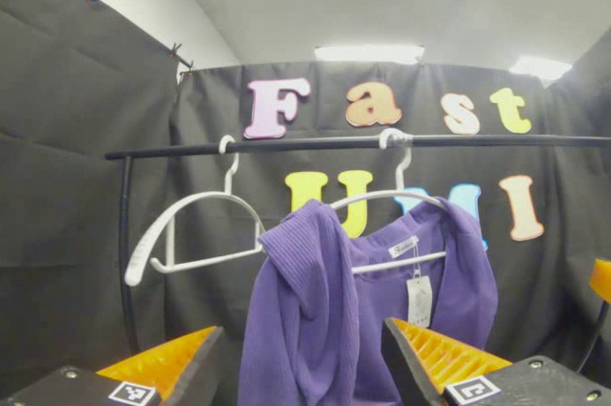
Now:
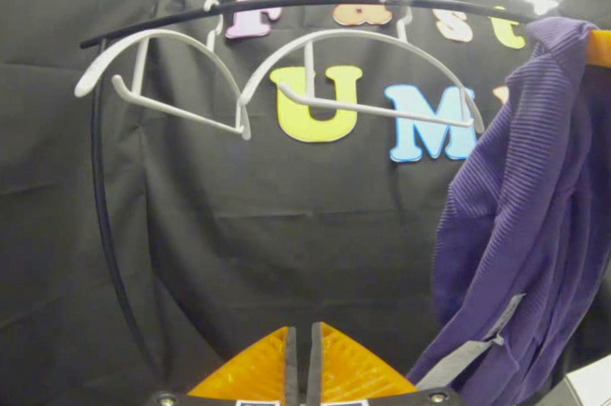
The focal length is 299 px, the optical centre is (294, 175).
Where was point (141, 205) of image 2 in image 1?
[160, 291]
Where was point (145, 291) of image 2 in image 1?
hidden
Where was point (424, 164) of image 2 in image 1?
hidden
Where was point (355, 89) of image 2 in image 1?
[365, 191]
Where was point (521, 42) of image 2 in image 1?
[526, 126]
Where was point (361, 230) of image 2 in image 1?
hidden
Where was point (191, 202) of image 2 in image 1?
[207, 293]
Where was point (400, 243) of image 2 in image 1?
hidden
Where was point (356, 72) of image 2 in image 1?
[366, 176]
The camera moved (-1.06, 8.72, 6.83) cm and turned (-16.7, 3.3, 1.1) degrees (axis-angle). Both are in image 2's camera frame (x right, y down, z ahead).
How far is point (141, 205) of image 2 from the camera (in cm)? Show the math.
Same point in image 1: (160, 291)
Lens distortion: too large to triangulate
Estimated depth ≈ 96.2 cm
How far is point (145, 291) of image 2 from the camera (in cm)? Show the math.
Same point in image 1: hidden, so can't triangulate
Estimated depth ≈ 90.8 cm
